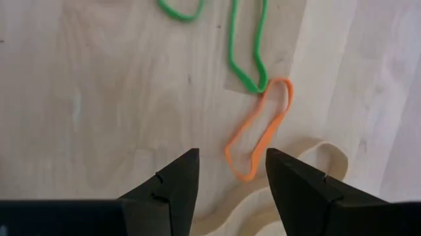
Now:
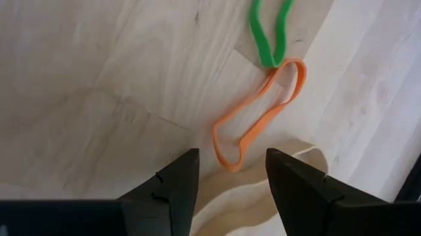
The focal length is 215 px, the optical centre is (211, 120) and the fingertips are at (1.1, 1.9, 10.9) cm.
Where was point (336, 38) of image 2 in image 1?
[318, 43]
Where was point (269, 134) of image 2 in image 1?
[280, 138]
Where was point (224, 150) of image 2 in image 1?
[238, 165]
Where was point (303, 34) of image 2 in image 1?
[282, 55]
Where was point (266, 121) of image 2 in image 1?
[272, 131]
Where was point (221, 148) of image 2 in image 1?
[235, 164]
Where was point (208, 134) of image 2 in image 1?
[223, 156]
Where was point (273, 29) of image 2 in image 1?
[252, 63]
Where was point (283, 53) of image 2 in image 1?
[265, 79]
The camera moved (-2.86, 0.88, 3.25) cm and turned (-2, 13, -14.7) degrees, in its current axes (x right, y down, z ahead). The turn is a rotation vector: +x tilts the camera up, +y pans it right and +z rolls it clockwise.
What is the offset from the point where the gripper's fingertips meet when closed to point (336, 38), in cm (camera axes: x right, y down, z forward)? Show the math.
Match in image 1: (318, 43)
Lens distortion: small
Corrected for the turn = (318, 43) rotated by (2, -13, 14.7) degrees = (279, 63)
Parallax in x = 279 − 336 = -57 px
Pixels from centre = 279 − 211 = 68 px
Depth = (focal length × move right − pixels from centre × move ahead) / parallax = (215 × (-2.86) − 68 × 3.25) / (-57) = (-614.9 − 221) / (-57) = -835.9 / (-57) = 14.7 cm
Right of the camera ≈ 8.7 cm
Down from the camera ≈ -5.7 cm
Offset = (right, down, depth) − fingertips = (8.7, -5.7, 14.7) − (1.1, 1.9, 10.9) = (7.6, -7.6, 3.8) cm
If I closed now, would that point be between the fingertips? no
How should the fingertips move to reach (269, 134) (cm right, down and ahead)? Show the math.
Match in image 1: (280, 138)
Lens distortion: small
Corrected for the turn = (280, 138) rotated by (2, -13, 14.7) degrees = (224, 140)
Parallax in x = 224 − 269 = -45 px
Pixels from centre = 224 − 211 = 13 px
Depth = (focal length × move right − pixels from centre × move ahead) / parallax = (215 × (-2.86) − 13 × 3.25) / (-45) = (-614.9 − 42.25) / (-45) = -657.15 / (-45) = 14.6 cm
Right of the camera = (x − centre x) × depth / focal length = (269 − 211) × 14.6 / 215 = 3.9 cm
Down from the camera = (y − centre y) × depth / focal length = (134 − 120) × 14.6 / 215 = 1.0 cm
Offset = (right, down, depth) − fingertips = (3.9, 1.0, 14.6) − (1.1, 1.9, 10.9) = (2.8, -0.9, 3.7) cm
If I closed now, would that point be between the fingertips? no
